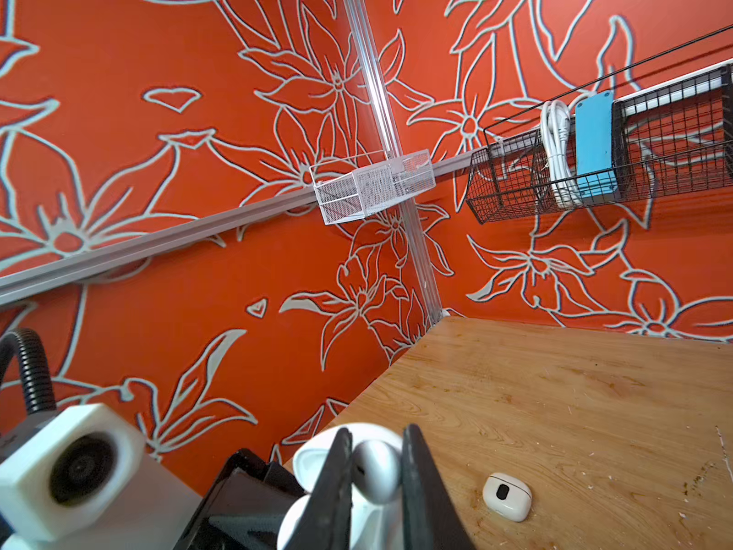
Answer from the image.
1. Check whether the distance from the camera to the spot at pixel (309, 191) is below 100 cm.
Yes.
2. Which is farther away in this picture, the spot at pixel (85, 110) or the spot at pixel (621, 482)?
The spot at pixel (85, 110).
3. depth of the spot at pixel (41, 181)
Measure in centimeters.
Roughly 42.8 cm.
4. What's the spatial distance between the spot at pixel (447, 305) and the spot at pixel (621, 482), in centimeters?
Roughly 58.6 cm.
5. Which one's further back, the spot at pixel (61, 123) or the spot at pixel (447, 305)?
The spot at pixel (447, 305).
